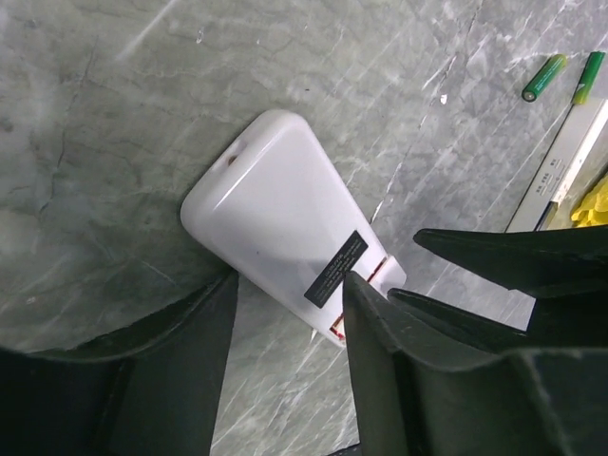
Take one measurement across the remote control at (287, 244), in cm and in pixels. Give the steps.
Actual span ≈ 5.3 cm
Endpoints: (252, 281), (345, 185)
Span in pixels = √((345 − 252)² + (281 − 185)²) = 134 px
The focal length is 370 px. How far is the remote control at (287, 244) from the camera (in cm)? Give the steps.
Distance from the camera = focal length × actual span ÷ span in pixels = 370 × 5.3 ÷ 134 = 14.6 cm
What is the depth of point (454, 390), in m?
0.045
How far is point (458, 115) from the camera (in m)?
0.218
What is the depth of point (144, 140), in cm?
10.9
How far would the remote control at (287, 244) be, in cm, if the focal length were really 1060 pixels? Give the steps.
Distance from the camera = focal length × actual span ÷ span in pixels = 1060 × 5.3 ÷ 134 = 41.9 cm
